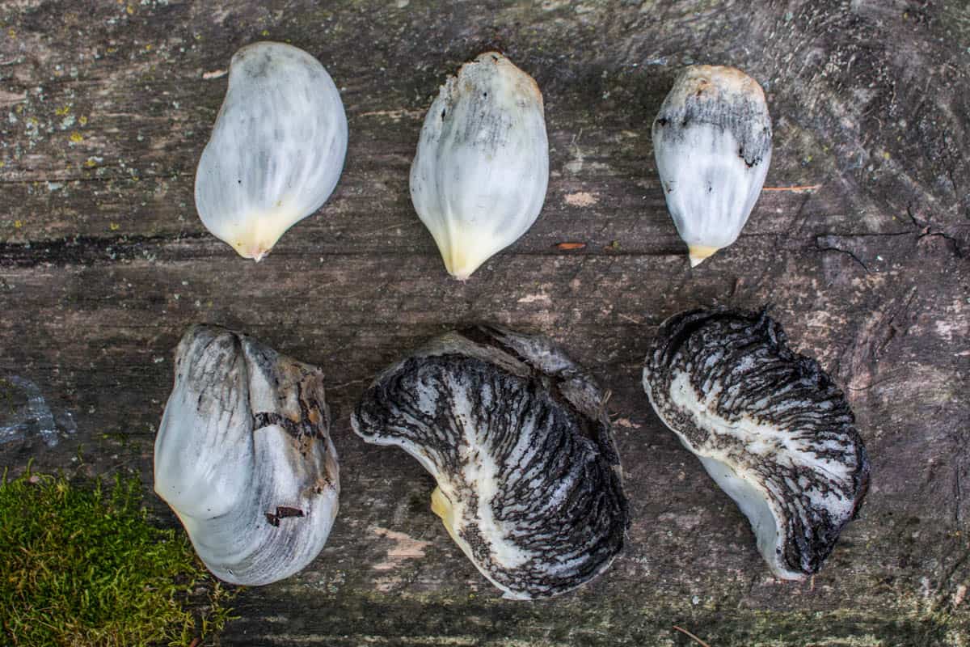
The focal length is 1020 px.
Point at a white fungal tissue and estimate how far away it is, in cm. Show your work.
Position in the image: (508, 455)
Edges: (423, 348), (601, 572)
Size in the image = sqrt((601 - 423)**2 + (572 - 348)**2) = 286 px
Actual size ~ 5.9 cm
Depth = focal length * actual size / size in the image = 1020 * 5.9 / 286 = 21.0 cm
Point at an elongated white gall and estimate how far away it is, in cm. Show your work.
Position in the image: (247, 456)
Edges: (220, 327), (272, 580)
Size in the image = sqrt((272 - 220)**2 + (580 - 327)**2) = 258 px
Actual size ~ 5.3 cm
Depth = focal length * actual size / size in the image = 1020 * 5.3 / 258 = 21.0 cm
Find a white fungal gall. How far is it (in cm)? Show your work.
Position in the image: (761, 431)
Edges: (682, 312), (835, 541)
Size in the image = sqrt((835 - 682)**2 + (541 - 312)**2) = 275 px
Actual size ~ 5.7 cm
Depth = focal length * actual size / size in the image = 1020 * 5.7 / 275 = 21.1 cm
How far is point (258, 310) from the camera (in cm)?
22.3
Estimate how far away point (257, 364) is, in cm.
20.9
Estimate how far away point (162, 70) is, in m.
0.219
